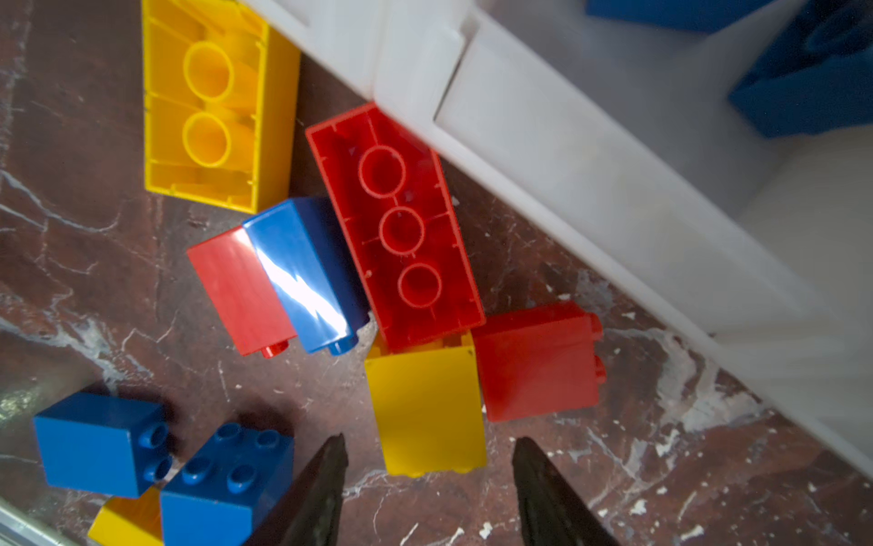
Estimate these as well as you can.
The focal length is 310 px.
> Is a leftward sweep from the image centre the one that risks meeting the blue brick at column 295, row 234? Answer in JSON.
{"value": "yes"}
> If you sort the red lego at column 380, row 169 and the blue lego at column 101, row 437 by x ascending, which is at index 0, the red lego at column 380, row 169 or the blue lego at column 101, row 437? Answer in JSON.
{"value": "the blue lego"}
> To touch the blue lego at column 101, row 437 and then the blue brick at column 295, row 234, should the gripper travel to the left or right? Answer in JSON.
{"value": "right"}
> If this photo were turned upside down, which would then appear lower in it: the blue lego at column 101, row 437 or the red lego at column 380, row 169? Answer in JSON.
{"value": "the red lego"}
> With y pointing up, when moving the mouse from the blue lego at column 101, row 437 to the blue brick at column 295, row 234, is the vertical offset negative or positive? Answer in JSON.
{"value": "positive"}
